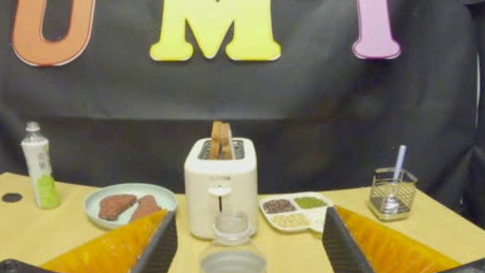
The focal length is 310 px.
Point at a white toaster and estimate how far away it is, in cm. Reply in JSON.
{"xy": [230, 174], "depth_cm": 46.5}
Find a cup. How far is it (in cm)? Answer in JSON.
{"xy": [390, 198], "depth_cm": 51.7}
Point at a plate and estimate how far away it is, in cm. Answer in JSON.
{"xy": [142, 189], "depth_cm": 63.5}
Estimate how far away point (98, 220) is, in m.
0.466
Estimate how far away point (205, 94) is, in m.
0.760
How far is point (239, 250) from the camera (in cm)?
21.8
